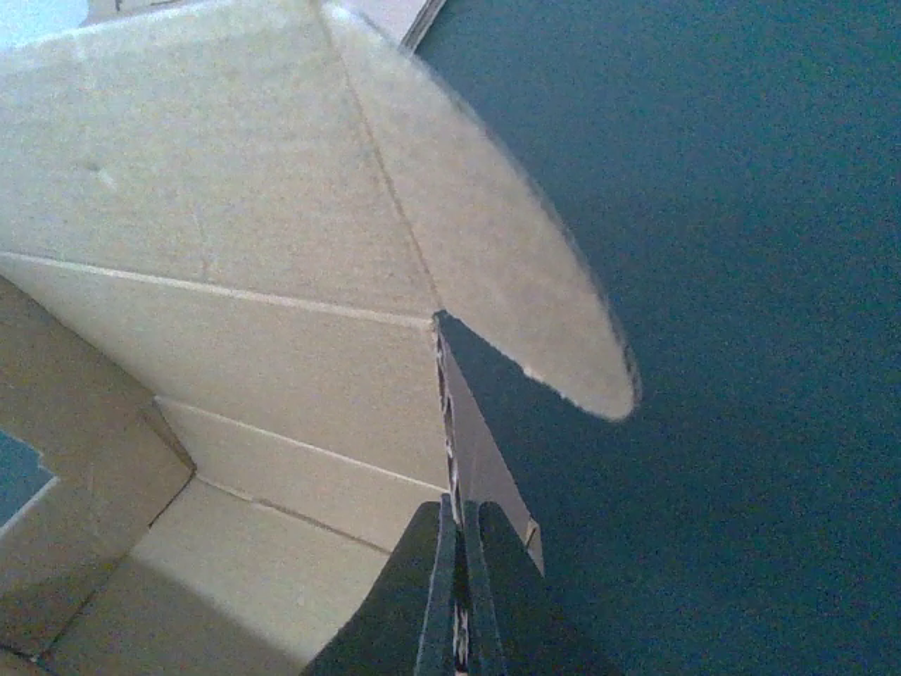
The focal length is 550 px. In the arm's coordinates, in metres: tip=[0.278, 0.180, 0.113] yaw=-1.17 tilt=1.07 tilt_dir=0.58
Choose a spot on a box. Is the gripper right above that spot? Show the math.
Box: pixel (251, 204)
Where the gripper would land: (460, 531)
Gap right in the image ≈ -0.025 m
Gap up in the image ≈ 0.048 m
Image right, in the arm's axes = (cos(yaw), sin(yaw)) = (cos(-1.17), sin(-1.17)) = (0.390, -0.921)
Image up, in the arm's axes = (-sin(yaw), cos(yaw)) = (0.921, 0.390)
Move = gap right × image right + gap up × image up = -0.025 × (0.390, -0.921) + 0.048 × (0.921, 0.390) = (0.034, 0.042) m
New position = tip + move = (0.278, 0.180) + (0.034, 0.042) = (0.312, 0.222) m
Length of the move = √(0.034² + 0.042²) = 0.054 m
Lined up (within 0.02 m)? 0.054 ≥ 0.02, so no
